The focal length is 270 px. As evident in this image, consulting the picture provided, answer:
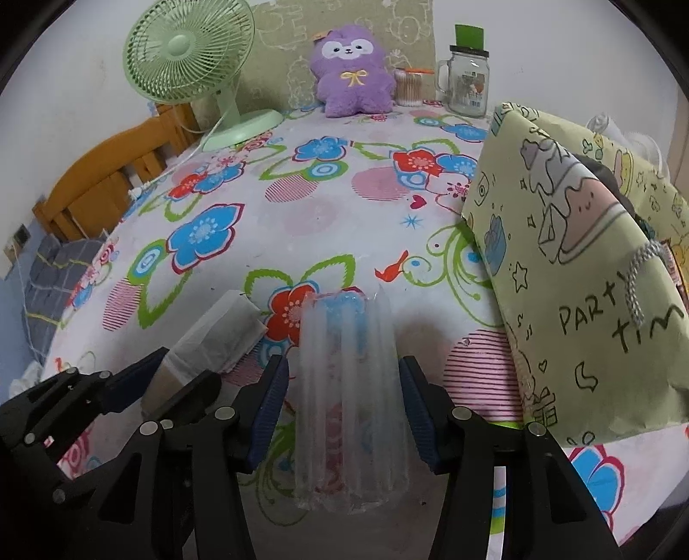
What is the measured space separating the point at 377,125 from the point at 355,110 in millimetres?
85

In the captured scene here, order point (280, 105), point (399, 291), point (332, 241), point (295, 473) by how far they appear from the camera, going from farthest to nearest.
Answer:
point (280, 105)
point (332, 241)
point (399, 291)
point (295, 473)

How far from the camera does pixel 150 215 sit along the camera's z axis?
0.886ft

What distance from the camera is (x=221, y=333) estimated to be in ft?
0.431

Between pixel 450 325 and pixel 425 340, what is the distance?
0.017 metres

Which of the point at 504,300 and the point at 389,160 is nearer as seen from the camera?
the point at 504,300

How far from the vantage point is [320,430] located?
0.369ft

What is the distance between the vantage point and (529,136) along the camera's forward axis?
7.5 cm

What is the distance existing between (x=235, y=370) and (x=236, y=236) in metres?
0.120

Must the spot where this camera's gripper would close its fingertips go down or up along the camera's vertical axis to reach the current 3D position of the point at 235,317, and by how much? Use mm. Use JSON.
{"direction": "up", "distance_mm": 25}

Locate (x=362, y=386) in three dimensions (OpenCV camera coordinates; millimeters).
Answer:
(10, 44, 124)

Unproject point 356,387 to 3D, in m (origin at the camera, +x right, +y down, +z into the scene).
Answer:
(0.007, 0.045, 0.124)

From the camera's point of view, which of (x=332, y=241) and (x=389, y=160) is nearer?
(x=332, y=241)

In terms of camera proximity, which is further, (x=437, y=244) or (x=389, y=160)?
(x=389, y=160)

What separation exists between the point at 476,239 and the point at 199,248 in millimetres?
220

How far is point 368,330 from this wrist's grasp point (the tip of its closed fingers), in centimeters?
2.5

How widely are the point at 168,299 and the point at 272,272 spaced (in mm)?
91

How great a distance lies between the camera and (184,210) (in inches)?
10.11

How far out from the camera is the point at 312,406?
120 mm

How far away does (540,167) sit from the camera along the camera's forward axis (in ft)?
0.240

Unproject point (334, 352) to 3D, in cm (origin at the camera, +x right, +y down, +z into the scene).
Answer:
(-0.4, 3.0, 13.6)

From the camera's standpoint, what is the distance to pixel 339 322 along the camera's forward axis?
14.7 centimetres

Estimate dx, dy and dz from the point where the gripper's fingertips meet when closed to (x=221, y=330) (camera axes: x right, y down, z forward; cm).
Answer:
(-6.6, -1.8, 0.2)

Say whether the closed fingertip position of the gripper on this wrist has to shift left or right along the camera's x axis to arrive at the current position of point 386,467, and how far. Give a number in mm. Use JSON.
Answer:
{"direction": "right", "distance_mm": 18}

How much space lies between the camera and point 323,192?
229 millimetres

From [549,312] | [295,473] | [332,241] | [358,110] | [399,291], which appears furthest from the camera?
[358,110]

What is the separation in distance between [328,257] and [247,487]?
148 millimetres
